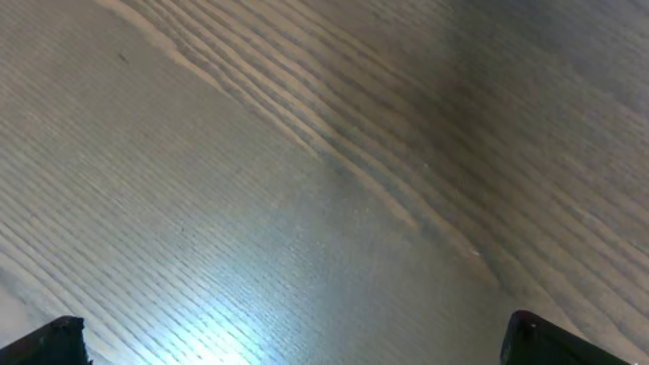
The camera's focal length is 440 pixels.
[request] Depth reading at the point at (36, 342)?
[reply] Roughly 7.5 centimetres.
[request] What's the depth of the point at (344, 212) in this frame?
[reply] Roughly 28.4 centimetres.
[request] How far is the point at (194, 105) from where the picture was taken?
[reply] Roughly 28.7 centimetres.
